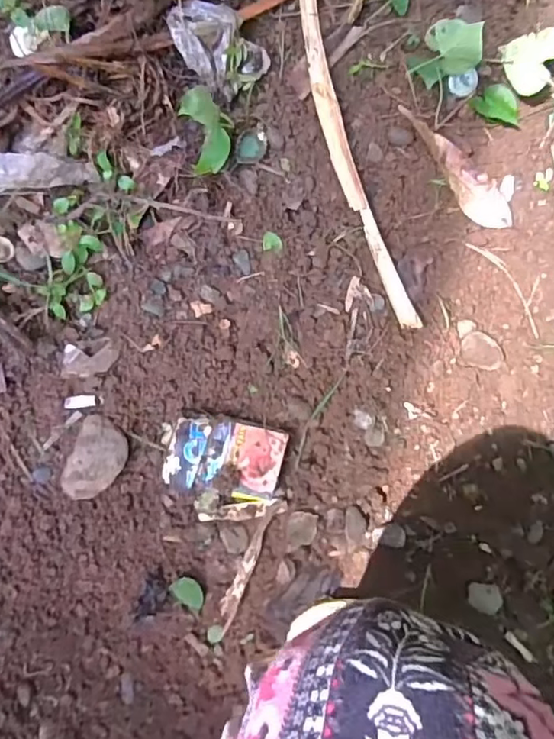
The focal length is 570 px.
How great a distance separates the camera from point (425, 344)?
48.7 centimetres

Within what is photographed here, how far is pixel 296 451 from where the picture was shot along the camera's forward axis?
19.51 inches

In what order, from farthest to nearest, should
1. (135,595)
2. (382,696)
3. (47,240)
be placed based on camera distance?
(135,595), (47,240), (382,696)

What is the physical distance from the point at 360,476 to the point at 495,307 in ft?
0.61

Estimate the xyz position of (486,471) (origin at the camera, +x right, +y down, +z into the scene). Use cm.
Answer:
(18.3, 8.7, 51.0)

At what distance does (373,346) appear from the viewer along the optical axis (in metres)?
0.48

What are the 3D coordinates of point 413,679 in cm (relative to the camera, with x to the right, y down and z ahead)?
(4.1, 9.1, 18.0)

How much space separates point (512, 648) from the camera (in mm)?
539

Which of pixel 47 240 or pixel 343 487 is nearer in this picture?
pixel 47 240

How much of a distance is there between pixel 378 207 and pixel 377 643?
355 millimetres

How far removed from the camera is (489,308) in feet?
1.60

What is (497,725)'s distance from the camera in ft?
0.58

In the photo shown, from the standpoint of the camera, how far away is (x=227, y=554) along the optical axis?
1.632 feet

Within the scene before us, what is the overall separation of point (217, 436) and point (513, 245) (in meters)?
0.30

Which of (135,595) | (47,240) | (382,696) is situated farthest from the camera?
(135,595)

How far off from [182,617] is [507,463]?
1.002ft

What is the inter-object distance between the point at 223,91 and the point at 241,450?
28.1 cm

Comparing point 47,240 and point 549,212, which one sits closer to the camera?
point 47,240

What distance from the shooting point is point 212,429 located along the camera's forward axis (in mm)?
459

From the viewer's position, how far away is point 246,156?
0.44m

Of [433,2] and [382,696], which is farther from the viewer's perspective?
[433,2]

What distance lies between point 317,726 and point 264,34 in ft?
1.46

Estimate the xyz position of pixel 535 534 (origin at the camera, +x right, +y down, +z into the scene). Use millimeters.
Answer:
(230, 144, 526)
